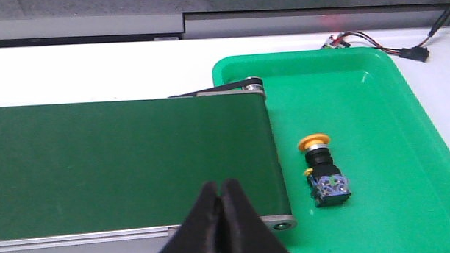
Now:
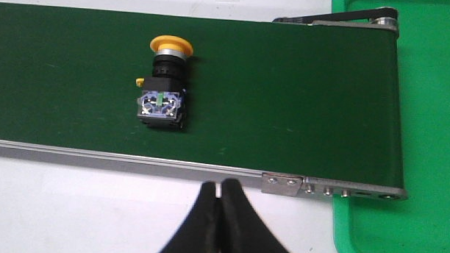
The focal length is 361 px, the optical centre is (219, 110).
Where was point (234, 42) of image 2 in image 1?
[131, 118]
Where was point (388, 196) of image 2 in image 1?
[281, 225]
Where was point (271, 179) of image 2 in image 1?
hidden
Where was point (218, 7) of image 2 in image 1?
[117, 96]
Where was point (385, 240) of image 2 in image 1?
out of view
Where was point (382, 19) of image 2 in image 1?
[251, 86]
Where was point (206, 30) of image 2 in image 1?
[104, 111]
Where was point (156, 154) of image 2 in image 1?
[62, 231]
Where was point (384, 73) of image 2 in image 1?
[259, 125]
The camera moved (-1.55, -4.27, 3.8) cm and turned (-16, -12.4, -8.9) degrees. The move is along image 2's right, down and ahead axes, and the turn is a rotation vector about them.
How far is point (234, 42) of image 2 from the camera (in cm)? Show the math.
In image 1: (131, 118)
Lens distortion: small
With the camera's turn undone = (131, 118) rotated by (16, 12.4, 8.9) degrees = (217, 8)
Shift in y = 8 - 42 = -34 px
Pixels from centre = 8 - 110 = -102 px
Depth = (focal length * move down - pixels from centre * move ahead) / shift = (361 * (-4.27) - (-102) * 3.8) / (-34) = (-1541.47 - (-387.6)) / (-34) = -1153.87 / (-34) = 33.9 cm
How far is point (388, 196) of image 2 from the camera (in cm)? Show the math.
In image 1: (281, 225)
Lens distortion: small
With the camera's turn undone = (281, 225) rotated by (16, 12.4, 8.9) degrees = (349, 138)
Shift in y = 138 - 196 = -58 px
Pixels from centre = 138 - 110 = 28 px
Depth = (focal length * move down - pixels from centre * move ahead) / shift = (361 * (-4.27) - 28 * 3.8) / (-58) = (-1541.47 - 106.4) / (-58) = -1647.87 / (-58) = 28.4 cm
